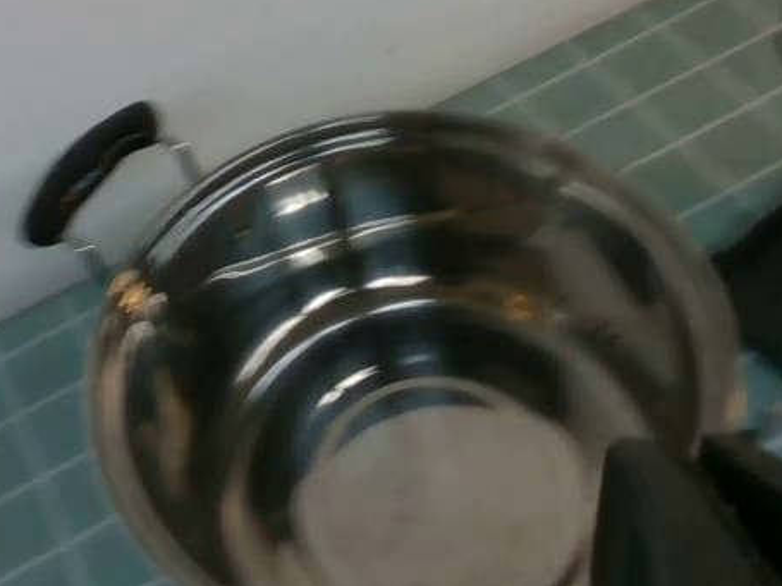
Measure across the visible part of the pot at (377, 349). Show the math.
True size ~ 23.9 cm
Edge pixels: (89, 371), (731, 390)
Size in the image = sqrt((731 - 89)**2 + (390 - 371)**2) = 642 px
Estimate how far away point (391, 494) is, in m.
0.497
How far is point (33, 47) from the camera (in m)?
0.500
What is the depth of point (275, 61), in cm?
56.7
